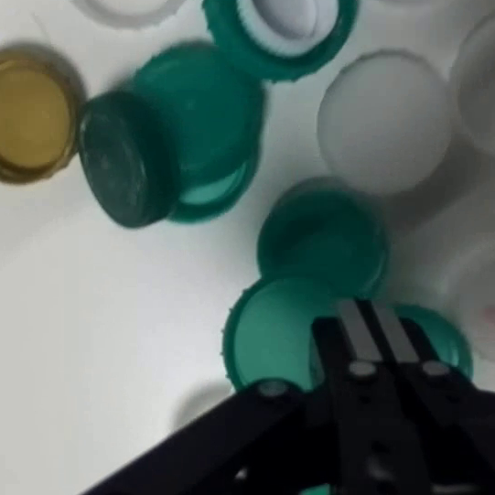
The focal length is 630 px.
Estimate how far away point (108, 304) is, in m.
0.216
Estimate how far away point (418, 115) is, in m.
0.183
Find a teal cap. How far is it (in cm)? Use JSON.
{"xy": [321, 236], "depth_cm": 19.7}
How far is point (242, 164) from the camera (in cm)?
18.7
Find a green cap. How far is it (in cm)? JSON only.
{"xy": [280, 69], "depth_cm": 17.0}
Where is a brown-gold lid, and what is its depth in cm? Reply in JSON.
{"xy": [16, 99], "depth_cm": 19.9}
